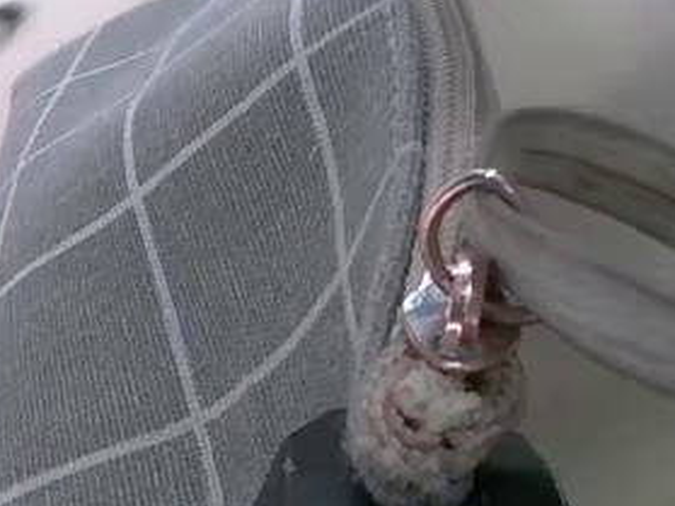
So how far away from us is the spot at (330,30) in this picture? Report lengths in inches. Number only.
Answer: 6.1
Which one is farther, camera-wise: the spot at (322,480) or the spot at (240,192)?
Answer: spot at (240,192)
I'm wondering how far the spot at (322,480) is from the spot at (313,446). Report lengths in inches. Number only.
Answer: 0.2
Which one is less deep in the scene, the spot at (642,211) or the spot at (260,209)?
Answer: spot at (642,211)
How far back from the lens is the spot at (313,446)? Report lengths in inches. Number only.
Answer: 2.9
